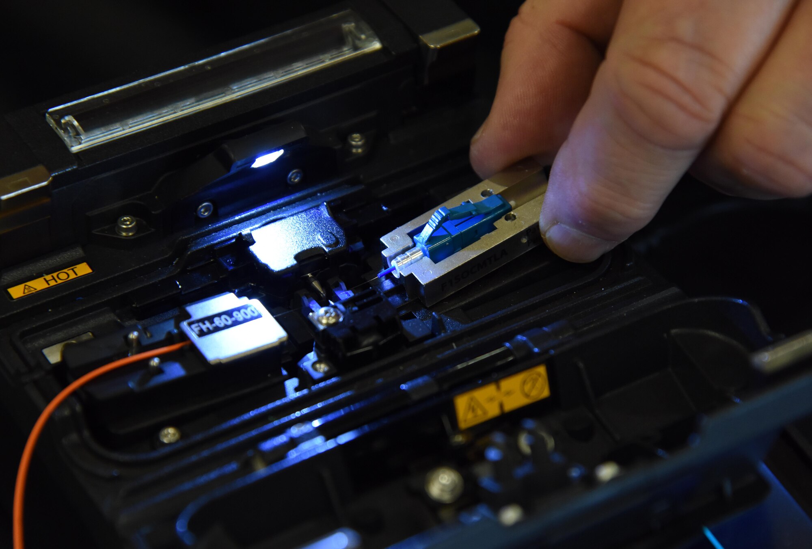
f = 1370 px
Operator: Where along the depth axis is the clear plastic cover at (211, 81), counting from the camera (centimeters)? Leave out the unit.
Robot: 23.9
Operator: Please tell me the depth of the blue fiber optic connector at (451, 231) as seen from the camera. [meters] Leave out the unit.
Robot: 0.222
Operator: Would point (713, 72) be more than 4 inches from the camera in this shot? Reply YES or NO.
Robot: YES.
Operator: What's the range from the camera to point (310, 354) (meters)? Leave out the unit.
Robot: 0.216
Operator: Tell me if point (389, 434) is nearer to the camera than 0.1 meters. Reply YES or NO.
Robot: NO.
